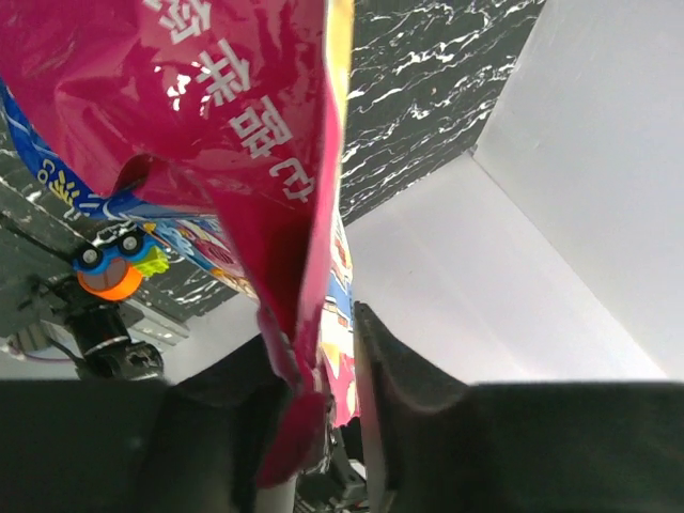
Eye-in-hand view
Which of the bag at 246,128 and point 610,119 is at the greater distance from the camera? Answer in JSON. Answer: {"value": "point 610,119"}
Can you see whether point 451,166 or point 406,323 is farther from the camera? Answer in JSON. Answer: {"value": "point 451,166"}
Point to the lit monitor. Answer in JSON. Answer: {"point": null}
